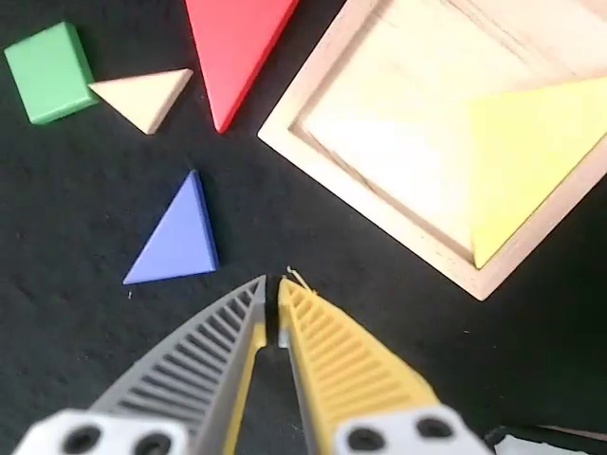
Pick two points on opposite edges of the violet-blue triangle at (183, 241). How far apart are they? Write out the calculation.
Actual size ≈ 3.3 cm
Opposite edges: (157, 225), (218, 263)
Size in pixels = √((218 - 157)² + (263 - 225)²) = 72 px
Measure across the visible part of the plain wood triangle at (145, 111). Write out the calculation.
Actual size ≈ 2.5 cm
Opposite edges: (140, 76), (149, 134)
Size in pixels = √((149 - 140)² + (134 - 76)²) = 59 px
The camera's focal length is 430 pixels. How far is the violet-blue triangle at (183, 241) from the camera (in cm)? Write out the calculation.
Depth = focal length · actual size / size in pixels = 430 · 3.3 / 72 = 19.7 cm
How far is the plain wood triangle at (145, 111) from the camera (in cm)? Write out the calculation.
Depth = focal length · actual size / size in pixels = 430 · 2.5 / 59 = 18.2 cm
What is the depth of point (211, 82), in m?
0.185
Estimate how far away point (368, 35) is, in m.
0.173
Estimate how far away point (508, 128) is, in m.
0.170
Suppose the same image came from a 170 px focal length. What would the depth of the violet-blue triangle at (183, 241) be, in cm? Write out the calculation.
Depth = focal length · actual size / size in pixels = 170 · 3.3 / 72 = 7.8 cm
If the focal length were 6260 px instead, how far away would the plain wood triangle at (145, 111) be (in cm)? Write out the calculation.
Depth = focal length · actual size / size in pixels = 6260 · 2.5 / 59 = 265.3 cm
